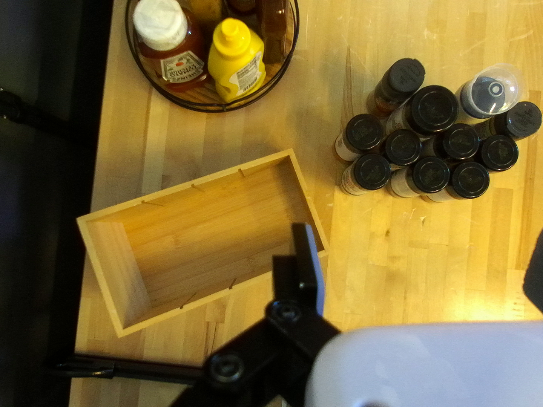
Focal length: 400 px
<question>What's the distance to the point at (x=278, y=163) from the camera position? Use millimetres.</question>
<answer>approximately 557 millimetres</answer>
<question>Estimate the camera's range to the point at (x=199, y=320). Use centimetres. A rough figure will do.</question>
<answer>approximately 57 centimetres</answer>
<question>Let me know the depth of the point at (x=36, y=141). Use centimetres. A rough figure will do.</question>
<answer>approximately 67 centimetres</answer>
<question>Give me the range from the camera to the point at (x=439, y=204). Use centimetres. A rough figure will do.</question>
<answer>approximately 58 centimetres</answer>
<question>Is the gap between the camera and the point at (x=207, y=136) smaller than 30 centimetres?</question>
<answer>no</answer>
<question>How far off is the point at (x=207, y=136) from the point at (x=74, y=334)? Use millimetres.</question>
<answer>approximately 534 millimetres</answer>
